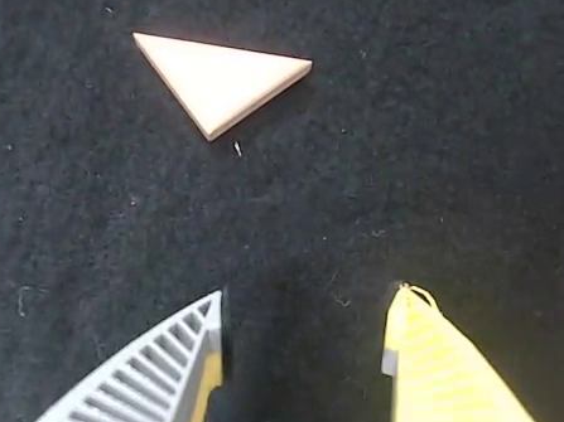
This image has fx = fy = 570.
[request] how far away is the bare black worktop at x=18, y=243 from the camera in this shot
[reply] 0.153 m
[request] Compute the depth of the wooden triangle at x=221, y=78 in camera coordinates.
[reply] 0.155 m
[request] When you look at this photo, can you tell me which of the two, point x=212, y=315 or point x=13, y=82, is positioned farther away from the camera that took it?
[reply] point x=13, y=82
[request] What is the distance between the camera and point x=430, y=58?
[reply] 0.169 m
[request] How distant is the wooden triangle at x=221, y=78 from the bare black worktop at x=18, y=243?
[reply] 0.071 m
